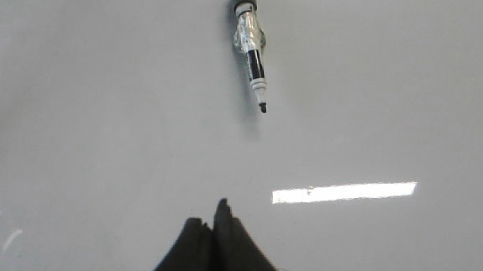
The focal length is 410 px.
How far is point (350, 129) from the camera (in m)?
0.377
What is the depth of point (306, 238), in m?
0.361
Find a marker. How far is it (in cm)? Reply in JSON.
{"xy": [250, 41], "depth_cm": 37.9}
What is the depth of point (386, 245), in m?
0.354
